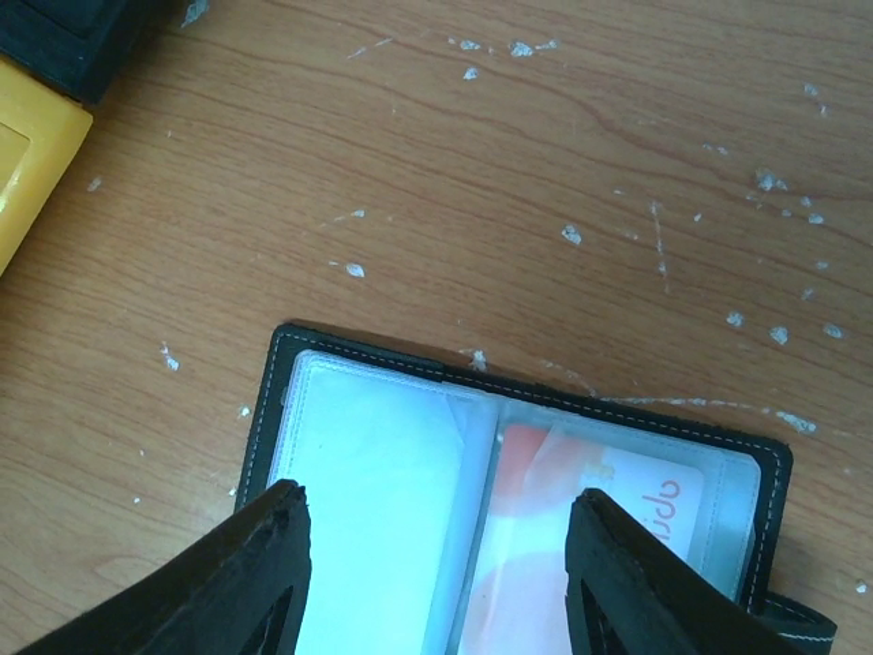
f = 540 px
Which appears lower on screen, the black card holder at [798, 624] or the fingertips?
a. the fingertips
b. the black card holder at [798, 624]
b
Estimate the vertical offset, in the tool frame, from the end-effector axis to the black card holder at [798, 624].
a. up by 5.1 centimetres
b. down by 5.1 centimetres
b
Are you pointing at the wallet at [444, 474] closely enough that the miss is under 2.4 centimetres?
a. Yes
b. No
b
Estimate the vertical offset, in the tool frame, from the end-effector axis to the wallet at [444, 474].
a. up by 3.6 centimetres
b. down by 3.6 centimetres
b
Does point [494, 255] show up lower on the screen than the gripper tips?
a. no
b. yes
a
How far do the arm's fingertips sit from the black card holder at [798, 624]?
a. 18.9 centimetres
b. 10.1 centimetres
b
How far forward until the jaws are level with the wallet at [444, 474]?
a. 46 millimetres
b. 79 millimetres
a
